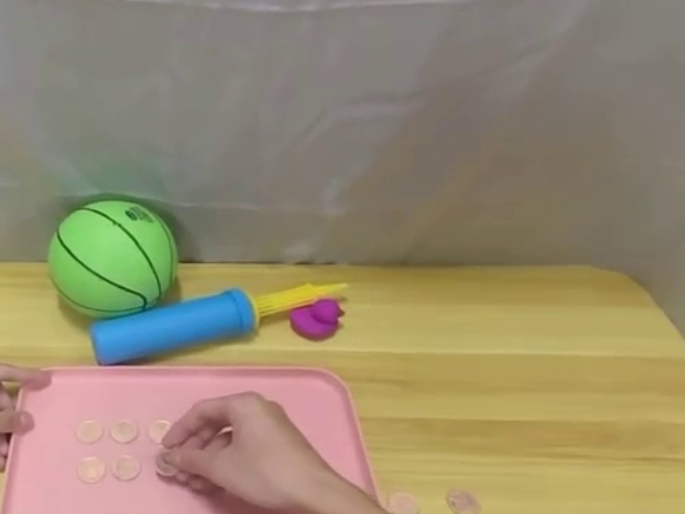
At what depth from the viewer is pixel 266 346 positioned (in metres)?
0.689

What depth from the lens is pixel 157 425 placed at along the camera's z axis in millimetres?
588

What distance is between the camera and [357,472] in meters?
0.597

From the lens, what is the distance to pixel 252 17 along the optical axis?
0.506 m

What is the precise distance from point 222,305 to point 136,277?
0.328 ft

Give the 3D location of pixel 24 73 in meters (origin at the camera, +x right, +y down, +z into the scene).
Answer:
(-0.257, -0.172, 0.503)

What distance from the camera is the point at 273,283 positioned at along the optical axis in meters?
0.751

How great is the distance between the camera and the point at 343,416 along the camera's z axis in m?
0.634

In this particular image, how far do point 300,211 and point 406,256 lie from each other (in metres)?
0.158

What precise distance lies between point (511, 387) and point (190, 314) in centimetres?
30.7

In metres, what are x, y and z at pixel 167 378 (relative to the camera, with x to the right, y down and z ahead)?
(-0.166, 0.133, 0.634)

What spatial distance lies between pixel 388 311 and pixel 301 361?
12.7 centimetres

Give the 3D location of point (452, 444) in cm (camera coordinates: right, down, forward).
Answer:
(9.2, 18.4, 65.3)

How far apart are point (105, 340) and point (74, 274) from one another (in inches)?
3.25

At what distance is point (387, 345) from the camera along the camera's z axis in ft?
2.359

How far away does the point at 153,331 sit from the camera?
2.093 ft

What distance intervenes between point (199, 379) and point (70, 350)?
134 mm

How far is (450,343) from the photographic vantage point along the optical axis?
737 mm
